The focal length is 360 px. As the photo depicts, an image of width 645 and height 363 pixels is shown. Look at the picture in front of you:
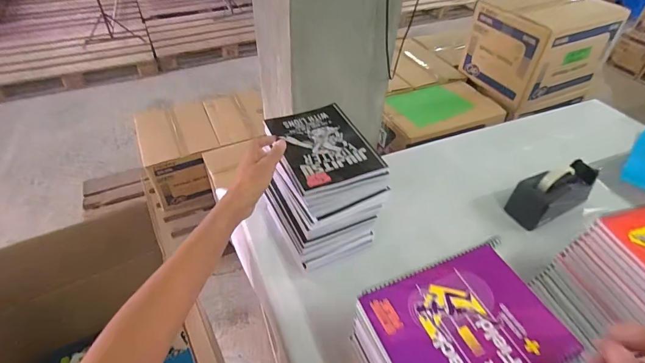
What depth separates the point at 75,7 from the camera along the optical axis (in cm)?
228.6

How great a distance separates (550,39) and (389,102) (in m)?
0.521

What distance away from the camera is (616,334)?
0.956ft

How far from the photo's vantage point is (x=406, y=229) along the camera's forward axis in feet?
2.589

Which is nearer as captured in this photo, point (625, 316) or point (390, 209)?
point (625, 316)

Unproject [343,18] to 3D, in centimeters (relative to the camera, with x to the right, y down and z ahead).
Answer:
(4.4, -34.1, 75.1)

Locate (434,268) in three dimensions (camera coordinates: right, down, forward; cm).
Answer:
(13.9, 10.8, 44.7)

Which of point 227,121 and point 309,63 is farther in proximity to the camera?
point 227,121

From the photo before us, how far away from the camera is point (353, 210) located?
0.606 meters

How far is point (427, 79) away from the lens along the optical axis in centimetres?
134.1

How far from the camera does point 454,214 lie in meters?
0.798

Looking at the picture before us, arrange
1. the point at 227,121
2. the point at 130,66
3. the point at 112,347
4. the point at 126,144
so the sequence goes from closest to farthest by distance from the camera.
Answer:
the point at 112,347 < the point at 227,121 < the point at 126,144 < the point at 130,66

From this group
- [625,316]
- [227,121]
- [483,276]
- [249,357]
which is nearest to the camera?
[483,276]

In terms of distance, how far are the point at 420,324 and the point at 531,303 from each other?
0.443 feet

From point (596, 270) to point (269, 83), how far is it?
2.601 ft

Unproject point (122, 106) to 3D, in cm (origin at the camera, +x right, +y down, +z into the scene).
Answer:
(-117.2, -44.2, 210.9)

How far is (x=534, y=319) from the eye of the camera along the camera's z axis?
40.2cm

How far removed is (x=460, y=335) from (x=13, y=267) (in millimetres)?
696

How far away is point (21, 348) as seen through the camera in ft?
2.116

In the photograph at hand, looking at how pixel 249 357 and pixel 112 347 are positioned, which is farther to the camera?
pixel 249 357

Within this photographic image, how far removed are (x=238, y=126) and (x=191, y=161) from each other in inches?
9.86

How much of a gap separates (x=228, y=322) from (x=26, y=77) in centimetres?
181.9

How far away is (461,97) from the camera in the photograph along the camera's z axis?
1266mm
